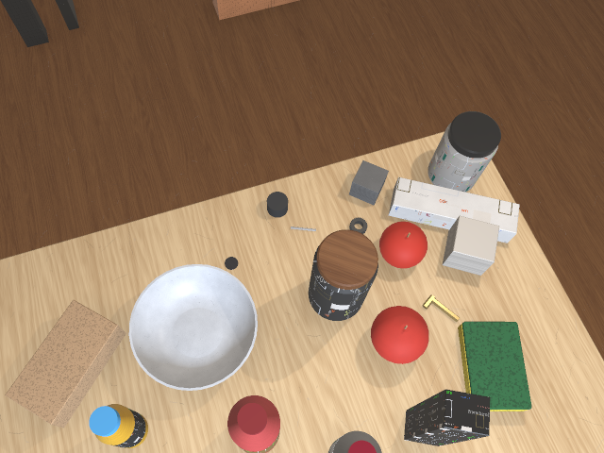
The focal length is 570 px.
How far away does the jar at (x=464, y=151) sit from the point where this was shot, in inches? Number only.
29.9

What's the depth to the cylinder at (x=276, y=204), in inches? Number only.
32.1

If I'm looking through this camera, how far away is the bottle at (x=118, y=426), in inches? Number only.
23.5

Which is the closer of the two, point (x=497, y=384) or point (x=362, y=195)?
point (x=497, y=384)

